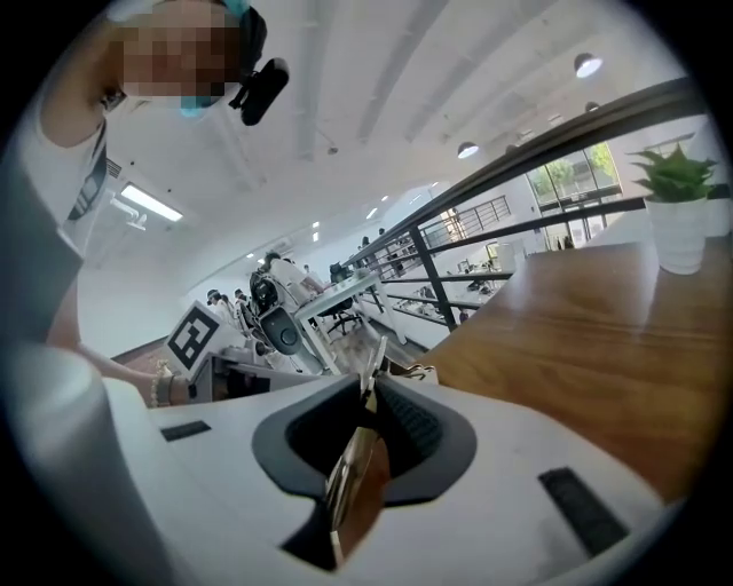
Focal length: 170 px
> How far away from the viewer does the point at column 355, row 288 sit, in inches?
Around 58.7 inches.
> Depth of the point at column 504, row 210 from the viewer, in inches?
Around 197.4 inches.
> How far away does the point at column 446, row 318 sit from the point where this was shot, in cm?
Around 110.7 centimeters.
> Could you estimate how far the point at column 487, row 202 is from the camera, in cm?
Around 494.4 centimeters.
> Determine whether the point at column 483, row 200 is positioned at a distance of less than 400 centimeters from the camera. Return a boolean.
False
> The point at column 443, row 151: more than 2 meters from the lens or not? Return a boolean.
True
